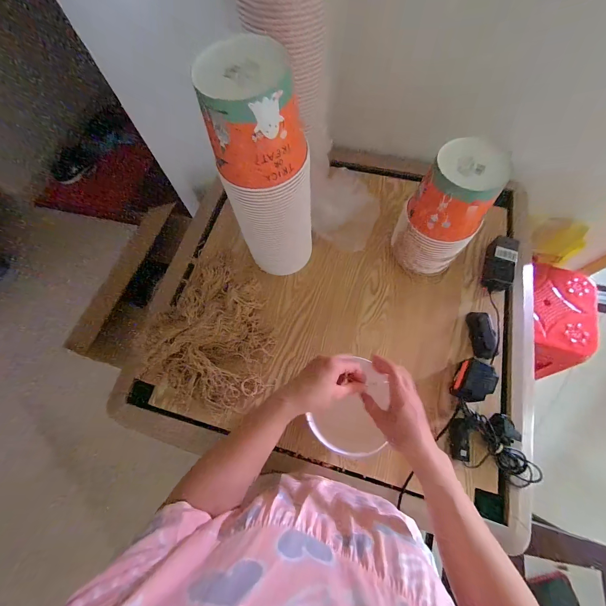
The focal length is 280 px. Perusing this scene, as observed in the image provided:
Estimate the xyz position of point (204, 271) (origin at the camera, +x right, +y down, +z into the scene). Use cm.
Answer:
(-25.1, -7.9, 70.6)

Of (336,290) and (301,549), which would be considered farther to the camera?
(336,290)

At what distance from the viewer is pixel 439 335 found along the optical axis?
656 mm

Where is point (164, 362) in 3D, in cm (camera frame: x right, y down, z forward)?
(-31.6, 13.5, 63.3)

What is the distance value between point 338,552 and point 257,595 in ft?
0.309

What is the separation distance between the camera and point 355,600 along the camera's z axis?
0.771 ft

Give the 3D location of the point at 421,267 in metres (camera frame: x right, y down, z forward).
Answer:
(0.289, -0.086, 0.678)

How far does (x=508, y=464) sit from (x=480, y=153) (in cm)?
58.6

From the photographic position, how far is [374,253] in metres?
0.715

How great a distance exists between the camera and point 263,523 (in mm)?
289

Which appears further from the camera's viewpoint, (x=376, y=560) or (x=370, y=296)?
(x=370, y=296)

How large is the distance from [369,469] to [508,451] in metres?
0.270

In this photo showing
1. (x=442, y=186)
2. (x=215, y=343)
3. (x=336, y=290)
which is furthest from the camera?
(x=336, y=290)

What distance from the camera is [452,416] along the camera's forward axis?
0.577m

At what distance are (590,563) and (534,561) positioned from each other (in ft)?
0.421

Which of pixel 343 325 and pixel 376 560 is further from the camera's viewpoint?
pixel 343 325

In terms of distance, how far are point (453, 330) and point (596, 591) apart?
0.753 metres

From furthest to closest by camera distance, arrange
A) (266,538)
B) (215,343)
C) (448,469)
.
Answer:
(215,343) → (448,469) → (266,538)

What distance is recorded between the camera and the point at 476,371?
1.847ft

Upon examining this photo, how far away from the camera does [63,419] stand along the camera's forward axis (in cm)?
55.2

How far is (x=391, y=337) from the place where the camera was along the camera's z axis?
26.16 inches

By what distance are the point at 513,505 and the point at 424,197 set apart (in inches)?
24.09

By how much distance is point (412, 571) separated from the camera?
270mm
